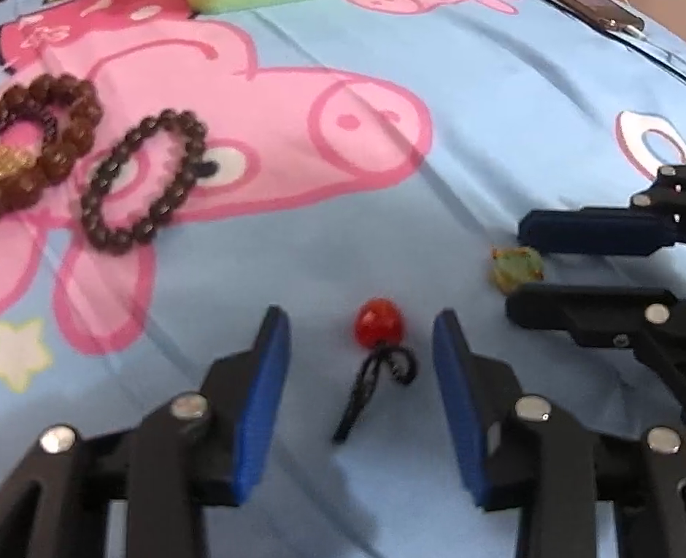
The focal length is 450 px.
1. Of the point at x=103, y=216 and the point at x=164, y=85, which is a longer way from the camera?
the point at x=164, y=85
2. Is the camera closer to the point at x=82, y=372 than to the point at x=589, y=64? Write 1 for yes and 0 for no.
1
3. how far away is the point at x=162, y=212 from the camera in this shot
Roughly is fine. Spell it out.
six inches
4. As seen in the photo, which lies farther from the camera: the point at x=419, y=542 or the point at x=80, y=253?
the point at x=80, y=253
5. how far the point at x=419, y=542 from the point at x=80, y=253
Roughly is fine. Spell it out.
six inches
